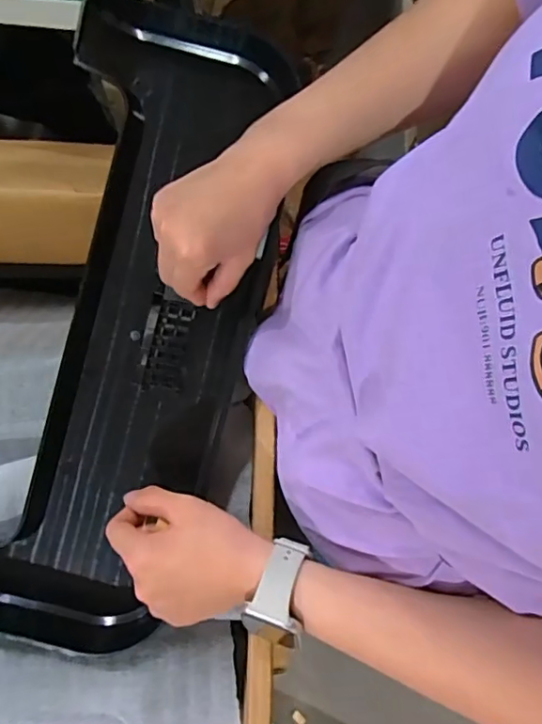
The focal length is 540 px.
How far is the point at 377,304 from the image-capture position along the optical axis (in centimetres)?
26.8

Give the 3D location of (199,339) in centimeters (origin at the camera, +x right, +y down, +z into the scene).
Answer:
(-6.0, -1.9, 44.0)

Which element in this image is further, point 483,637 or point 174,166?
point 174,166

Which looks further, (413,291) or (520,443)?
(413,291)

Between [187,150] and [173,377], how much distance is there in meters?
0.185

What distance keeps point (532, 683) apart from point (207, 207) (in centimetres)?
32.8

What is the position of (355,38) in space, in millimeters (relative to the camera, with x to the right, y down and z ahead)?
(245, -968, 1619)

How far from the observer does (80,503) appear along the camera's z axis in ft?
1.419

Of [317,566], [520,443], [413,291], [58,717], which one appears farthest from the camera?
[58,717]

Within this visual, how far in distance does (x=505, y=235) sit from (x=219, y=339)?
273 mm

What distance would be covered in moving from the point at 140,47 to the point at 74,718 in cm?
53.2

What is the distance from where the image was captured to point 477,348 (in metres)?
0.214

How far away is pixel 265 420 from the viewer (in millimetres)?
420

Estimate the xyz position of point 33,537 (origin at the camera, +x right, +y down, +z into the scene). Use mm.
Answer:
(-196, 143, 434)

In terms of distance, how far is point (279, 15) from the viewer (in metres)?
1.429

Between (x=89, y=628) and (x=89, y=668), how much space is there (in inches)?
1.12

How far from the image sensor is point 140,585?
354 millimetres

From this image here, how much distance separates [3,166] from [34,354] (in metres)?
0.188

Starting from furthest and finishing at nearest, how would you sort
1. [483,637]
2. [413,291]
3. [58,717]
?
1. [58,717]
2. [483,637]
3. [413,291]

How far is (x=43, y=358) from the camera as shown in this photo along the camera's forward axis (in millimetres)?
450

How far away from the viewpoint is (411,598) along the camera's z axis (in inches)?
13.59

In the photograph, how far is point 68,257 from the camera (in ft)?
1.802
